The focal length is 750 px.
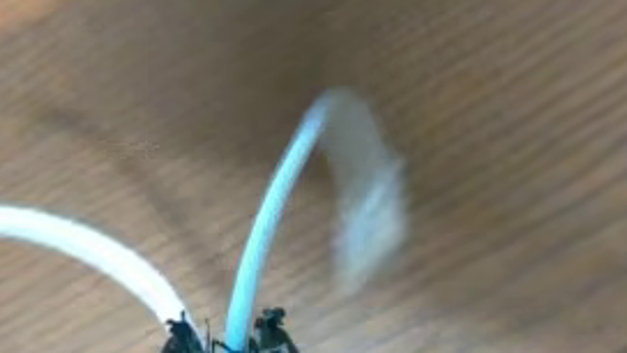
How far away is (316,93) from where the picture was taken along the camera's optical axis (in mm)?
241

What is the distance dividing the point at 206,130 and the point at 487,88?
8.9 centimetres

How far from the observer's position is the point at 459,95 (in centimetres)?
23.7

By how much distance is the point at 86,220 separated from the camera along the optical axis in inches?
9.49

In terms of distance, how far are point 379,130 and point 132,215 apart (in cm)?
8.4

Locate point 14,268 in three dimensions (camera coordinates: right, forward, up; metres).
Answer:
(-0.099, 0.241, -0.031)

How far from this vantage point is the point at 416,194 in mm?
234

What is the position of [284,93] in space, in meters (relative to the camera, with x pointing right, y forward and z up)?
(-0.010, 0.241, 0.027)

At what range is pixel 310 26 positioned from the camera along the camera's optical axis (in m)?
0.243

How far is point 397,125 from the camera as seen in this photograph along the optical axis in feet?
0.779

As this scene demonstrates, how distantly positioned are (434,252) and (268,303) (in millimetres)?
52

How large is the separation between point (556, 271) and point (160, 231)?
0.392 feet

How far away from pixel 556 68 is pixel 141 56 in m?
0.131

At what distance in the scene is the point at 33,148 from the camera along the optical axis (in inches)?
9.66

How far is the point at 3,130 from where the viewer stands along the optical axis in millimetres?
247

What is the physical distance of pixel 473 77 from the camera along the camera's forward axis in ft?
0.779

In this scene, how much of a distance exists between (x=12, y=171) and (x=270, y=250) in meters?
0.092

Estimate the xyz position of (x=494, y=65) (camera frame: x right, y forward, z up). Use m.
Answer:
(0.055, 0.238, 0.034)
